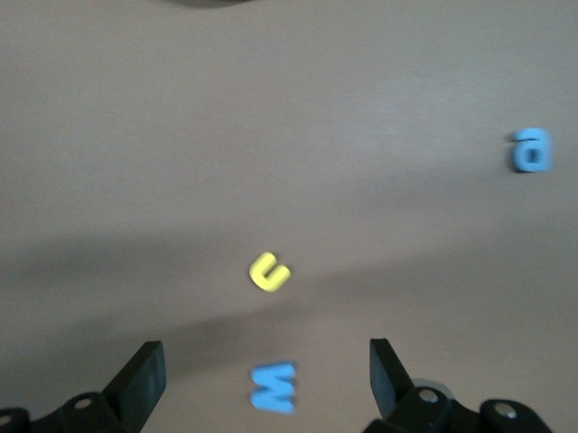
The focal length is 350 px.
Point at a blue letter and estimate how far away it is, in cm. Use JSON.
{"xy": [533, 151], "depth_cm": 26.8}
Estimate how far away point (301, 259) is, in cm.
26.9
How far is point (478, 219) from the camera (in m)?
0.275
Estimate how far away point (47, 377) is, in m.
0.264
